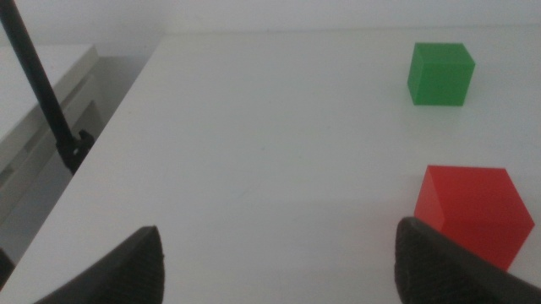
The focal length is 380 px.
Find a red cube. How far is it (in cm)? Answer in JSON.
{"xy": [473, 214], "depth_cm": 22.2}
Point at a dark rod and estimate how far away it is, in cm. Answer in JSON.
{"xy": [42, 94], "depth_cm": 36.3}
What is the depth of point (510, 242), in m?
0.223
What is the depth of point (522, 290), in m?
0.075
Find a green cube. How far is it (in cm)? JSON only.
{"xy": [439, 73], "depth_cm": 38.9}
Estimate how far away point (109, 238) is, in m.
0.294
